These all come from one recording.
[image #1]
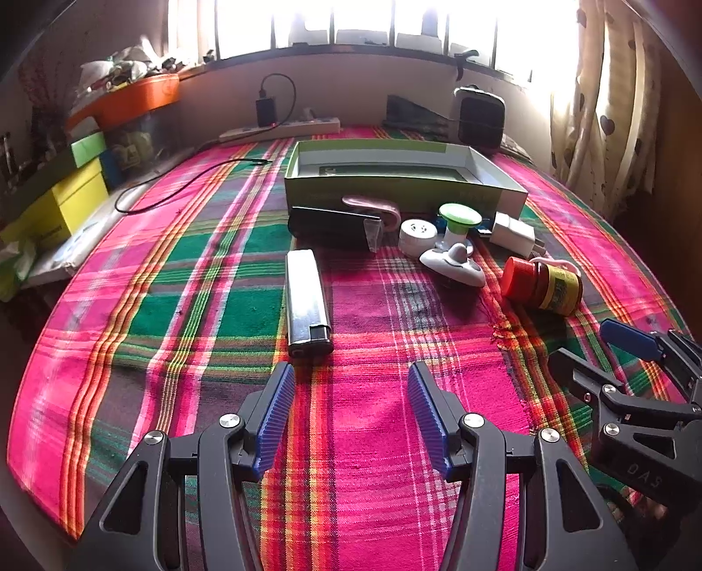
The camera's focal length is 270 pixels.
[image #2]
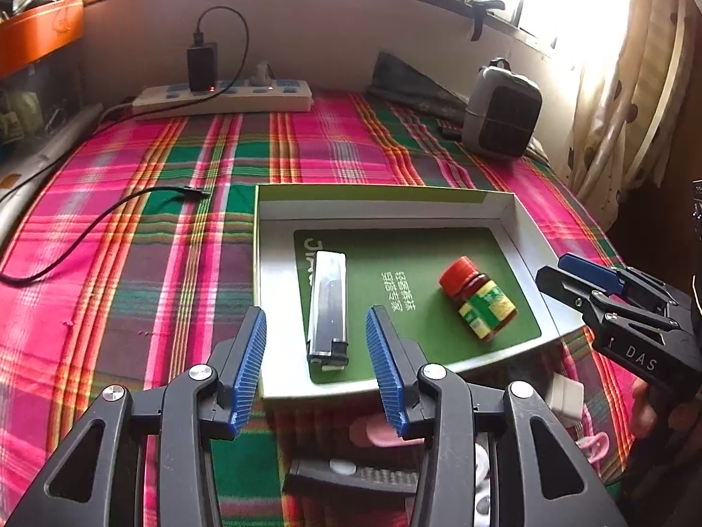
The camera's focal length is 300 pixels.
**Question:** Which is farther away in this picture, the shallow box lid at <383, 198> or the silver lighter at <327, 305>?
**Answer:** shallow box lid

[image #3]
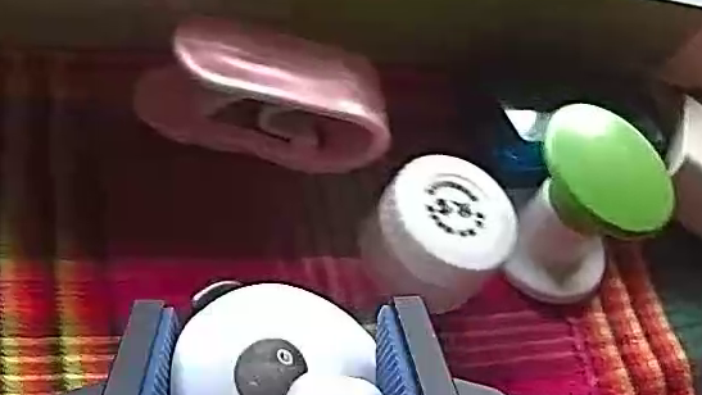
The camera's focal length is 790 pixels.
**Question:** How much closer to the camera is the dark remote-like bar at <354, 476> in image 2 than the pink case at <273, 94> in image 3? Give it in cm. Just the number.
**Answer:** 4.6

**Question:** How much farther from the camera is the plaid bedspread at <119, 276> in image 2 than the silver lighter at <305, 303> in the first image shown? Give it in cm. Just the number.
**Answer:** 3.6

